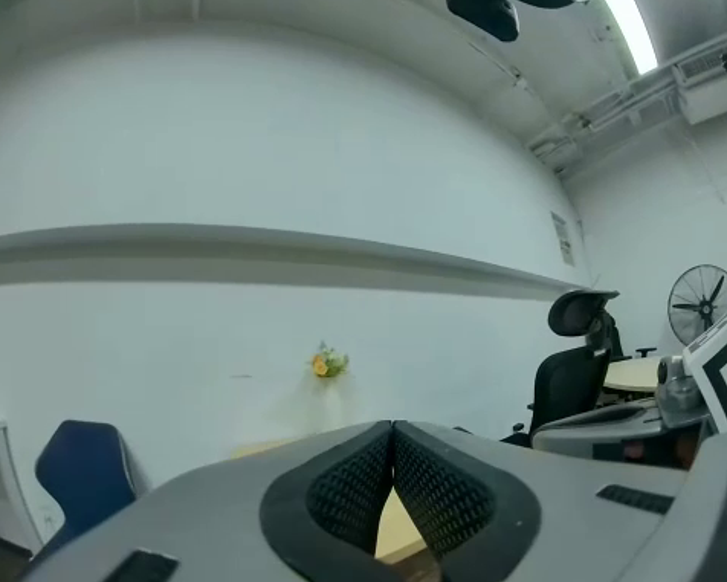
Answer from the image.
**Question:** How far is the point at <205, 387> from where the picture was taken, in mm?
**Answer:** About 756 millimeters.

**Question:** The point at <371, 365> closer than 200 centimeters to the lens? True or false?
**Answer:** true

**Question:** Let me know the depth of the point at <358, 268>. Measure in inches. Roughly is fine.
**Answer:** Depth: 45 inches.

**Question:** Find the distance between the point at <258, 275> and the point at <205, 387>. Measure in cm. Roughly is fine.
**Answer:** Best guess: 49 centimeters.

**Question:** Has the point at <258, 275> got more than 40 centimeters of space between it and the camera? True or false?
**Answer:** true

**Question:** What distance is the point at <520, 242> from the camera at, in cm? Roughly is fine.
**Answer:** Somewhere near 154 centimeters.

